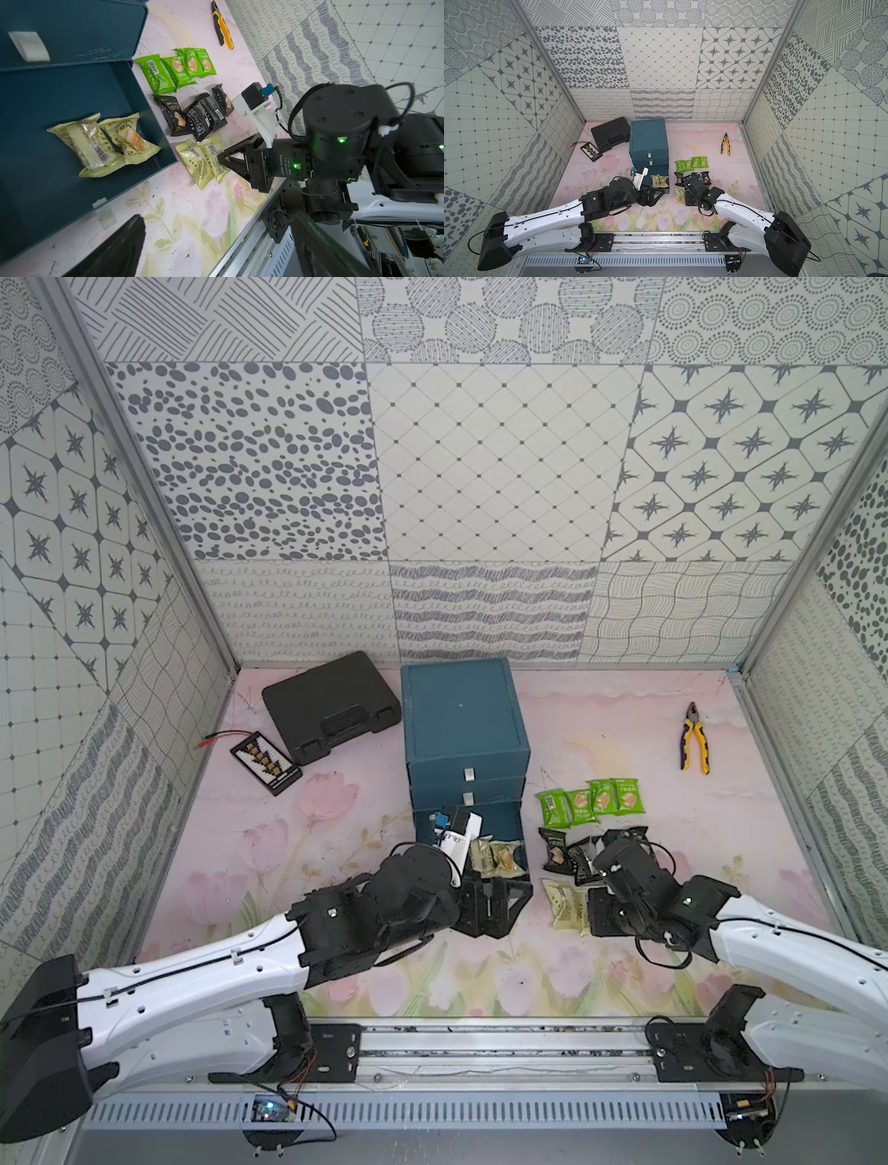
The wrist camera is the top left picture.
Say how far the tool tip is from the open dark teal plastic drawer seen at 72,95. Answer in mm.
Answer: 258
